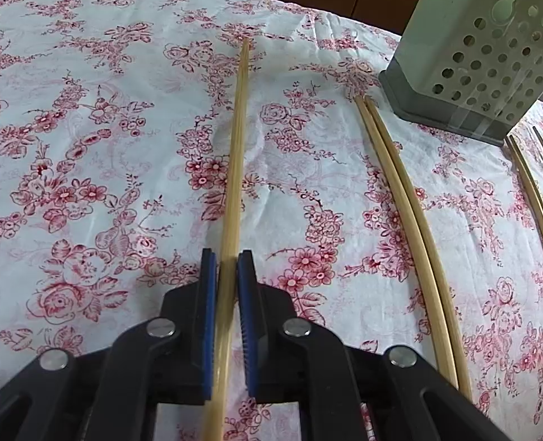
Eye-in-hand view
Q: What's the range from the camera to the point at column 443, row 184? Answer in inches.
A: 7.7 in
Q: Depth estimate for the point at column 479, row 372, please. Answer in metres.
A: 0.134 m
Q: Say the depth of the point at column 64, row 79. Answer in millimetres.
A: 160 mm
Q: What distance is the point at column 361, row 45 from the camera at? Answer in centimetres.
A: 27.2 cm
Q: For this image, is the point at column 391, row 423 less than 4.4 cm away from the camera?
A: No
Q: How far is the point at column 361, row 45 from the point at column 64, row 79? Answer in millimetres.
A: 244 mm
